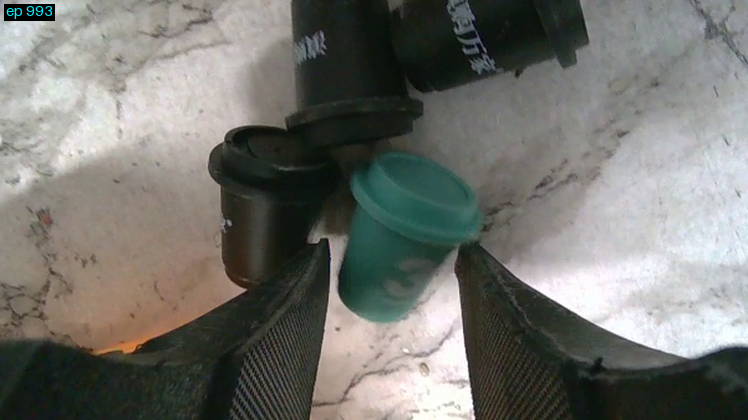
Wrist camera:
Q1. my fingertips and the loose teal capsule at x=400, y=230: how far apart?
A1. 2.9cm

